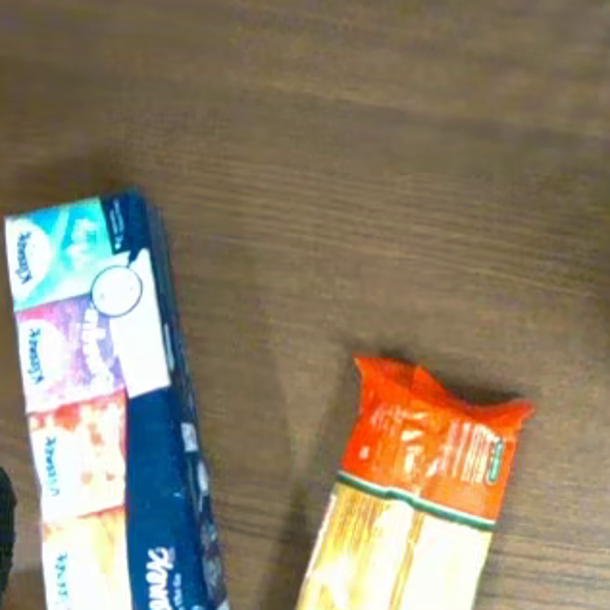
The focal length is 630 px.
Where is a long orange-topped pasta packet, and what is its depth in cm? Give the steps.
Pixel: (401, 549)
Edges: (336, 487), (493, 526)
Size in the image = √((493 - 336)² + (526 - 487)²) = 162 px
True size ≈ 8.1 cm
Distance from the camera = focal length · true size / size in the image = 630 · 8.1 / 162 = 31.5 cm
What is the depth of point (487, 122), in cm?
39.7
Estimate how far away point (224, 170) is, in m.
0.40
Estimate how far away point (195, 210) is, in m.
0.39
